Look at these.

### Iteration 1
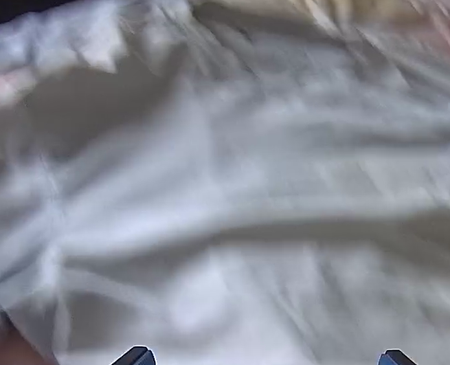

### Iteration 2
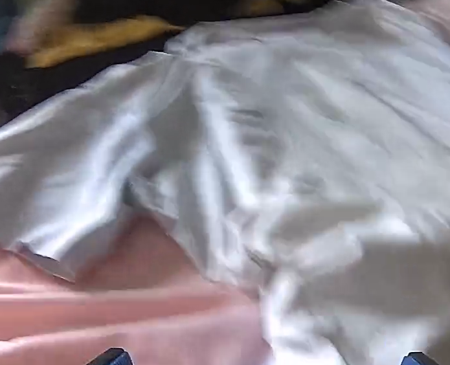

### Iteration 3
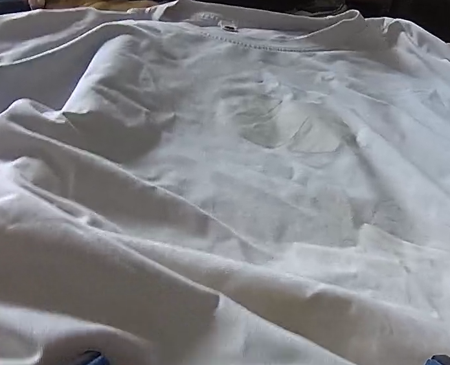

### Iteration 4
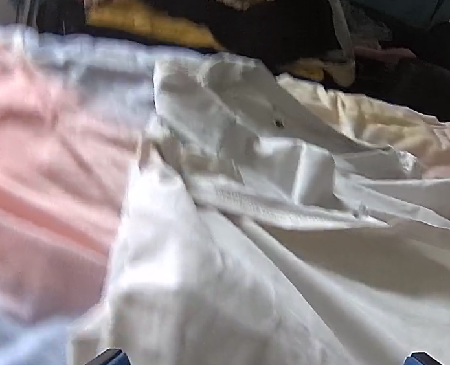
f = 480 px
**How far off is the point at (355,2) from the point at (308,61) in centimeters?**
About 66.3cm, straight-line.

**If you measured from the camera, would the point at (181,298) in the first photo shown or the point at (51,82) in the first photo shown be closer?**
The closer one is the point at (181,298) in the first photo shown.

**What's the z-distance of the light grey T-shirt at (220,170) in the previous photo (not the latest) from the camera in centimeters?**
Its depth is about 28.6cm.

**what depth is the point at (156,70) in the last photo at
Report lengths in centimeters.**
Approximately 47.1cm.

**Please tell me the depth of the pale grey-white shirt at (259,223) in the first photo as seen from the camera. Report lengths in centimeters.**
About 27.2cm.

